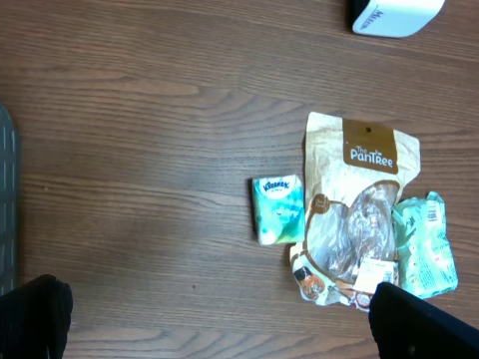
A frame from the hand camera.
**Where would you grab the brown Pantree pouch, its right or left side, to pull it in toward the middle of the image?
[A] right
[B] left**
[B]

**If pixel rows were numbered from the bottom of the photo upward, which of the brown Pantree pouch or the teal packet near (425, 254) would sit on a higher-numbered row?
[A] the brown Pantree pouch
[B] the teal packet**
[A]

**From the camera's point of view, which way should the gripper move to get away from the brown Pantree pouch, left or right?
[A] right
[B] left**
[B]

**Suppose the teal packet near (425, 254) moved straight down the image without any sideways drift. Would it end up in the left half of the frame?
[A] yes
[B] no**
[B]

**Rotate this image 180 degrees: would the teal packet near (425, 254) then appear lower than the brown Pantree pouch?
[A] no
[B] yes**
[A]

